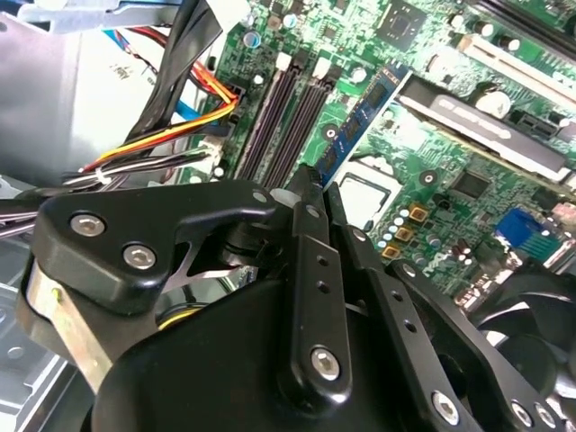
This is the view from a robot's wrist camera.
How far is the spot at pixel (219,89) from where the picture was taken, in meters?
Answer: 0.184 meters.
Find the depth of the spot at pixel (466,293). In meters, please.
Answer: 0.286 meters.
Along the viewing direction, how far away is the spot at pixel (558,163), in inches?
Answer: 6.4 inches.
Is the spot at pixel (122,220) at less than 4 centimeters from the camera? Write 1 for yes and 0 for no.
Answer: 0
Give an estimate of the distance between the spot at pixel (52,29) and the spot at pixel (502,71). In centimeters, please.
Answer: 20.8 centimeters.
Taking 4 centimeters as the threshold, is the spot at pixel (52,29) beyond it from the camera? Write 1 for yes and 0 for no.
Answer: 1
